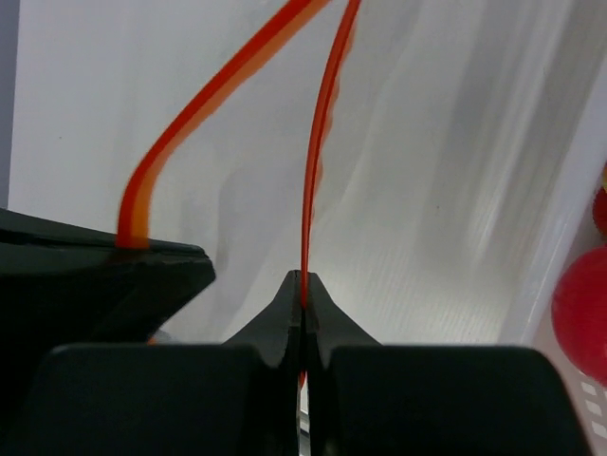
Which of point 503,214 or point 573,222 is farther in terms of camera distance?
point 503,214

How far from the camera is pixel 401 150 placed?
277 millimetres

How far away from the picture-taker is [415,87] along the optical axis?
0.268 metres

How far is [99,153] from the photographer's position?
41.1 centimetres

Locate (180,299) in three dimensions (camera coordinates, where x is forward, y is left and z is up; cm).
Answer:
(14.3, 4.9, -2.6)

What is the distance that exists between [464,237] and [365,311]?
97 millimetres

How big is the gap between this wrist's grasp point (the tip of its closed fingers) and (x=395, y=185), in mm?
160

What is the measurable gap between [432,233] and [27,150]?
1.624ft

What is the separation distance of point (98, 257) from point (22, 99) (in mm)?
479

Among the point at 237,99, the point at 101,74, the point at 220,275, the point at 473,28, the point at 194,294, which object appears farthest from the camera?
the point at 101,74

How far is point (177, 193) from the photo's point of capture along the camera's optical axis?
371 millimetres

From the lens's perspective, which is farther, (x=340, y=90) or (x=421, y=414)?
(x=340, y=90)

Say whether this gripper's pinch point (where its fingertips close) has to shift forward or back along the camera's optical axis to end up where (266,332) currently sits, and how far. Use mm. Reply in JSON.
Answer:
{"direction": "back", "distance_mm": 63}

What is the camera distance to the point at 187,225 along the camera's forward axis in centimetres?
37.2

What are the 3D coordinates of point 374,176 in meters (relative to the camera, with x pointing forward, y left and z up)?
(0.288, -0.052, 0.043)

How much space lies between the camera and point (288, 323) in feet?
0.300

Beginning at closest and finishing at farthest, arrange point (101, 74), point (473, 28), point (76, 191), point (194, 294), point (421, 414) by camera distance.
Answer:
point (421, 414) → point (194, 294) → point (473, 28) → point (101, 74) → point (76, 191)

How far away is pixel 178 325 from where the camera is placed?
0.394 m

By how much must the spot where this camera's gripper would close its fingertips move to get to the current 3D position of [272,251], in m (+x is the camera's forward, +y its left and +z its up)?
(0.185, 0.029, 0.002)

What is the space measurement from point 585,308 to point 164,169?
35.5cm

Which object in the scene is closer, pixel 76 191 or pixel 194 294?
pixel 194 294

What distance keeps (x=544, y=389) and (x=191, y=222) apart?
36.4 centimetres

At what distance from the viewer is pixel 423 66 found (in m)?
0.264

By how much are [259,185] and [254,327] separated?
0.252 meters

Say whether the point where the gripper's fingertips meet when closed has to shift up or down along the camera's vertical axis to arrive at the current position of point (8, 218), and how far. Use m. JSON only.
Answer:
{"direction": "up", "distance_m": 0.023}

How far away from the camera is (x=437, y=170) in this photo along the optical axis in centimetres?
26.9

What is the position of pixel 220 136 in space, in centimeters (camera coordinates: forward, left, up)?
(34.2, 8.0, 8.8)
